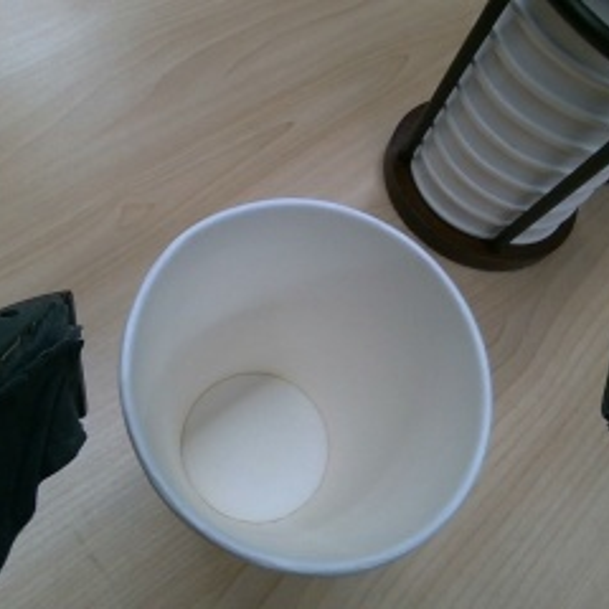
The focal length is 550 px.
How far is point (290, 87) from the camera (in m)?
0.310
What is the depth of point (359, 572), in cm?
10.7
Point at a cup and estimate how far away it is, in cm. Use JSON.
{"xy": [308, 381], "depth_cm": 22.2}
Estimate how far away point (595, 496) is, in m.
0.240
